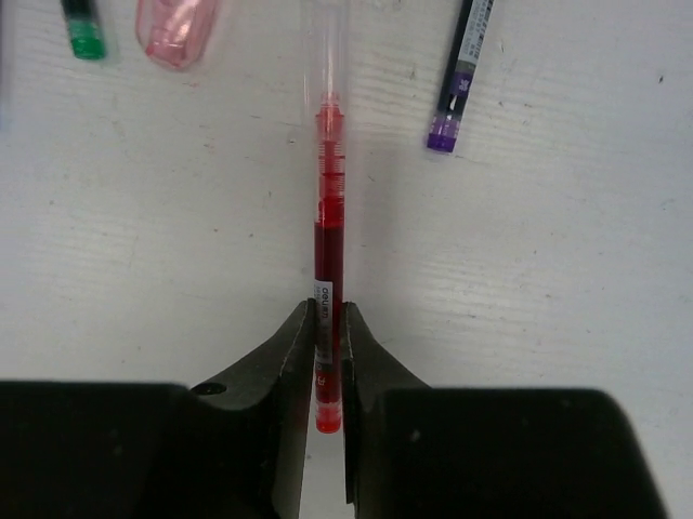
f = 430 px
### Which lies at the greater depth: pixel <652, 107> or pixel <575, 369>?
Pixel <575, 369>.

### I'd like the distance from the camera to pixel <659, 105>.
~0.141 m.

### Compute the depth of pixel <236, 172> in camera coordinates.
~0.156 m.

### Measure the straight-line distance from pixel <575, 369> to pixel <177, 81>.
~0.185 m.

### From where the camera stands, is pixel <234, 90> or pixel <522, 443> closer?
Pixel <522, 443>.

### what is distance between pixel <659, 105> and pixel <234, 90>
~0.146 m.

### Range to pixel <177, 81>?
~0.149 m.

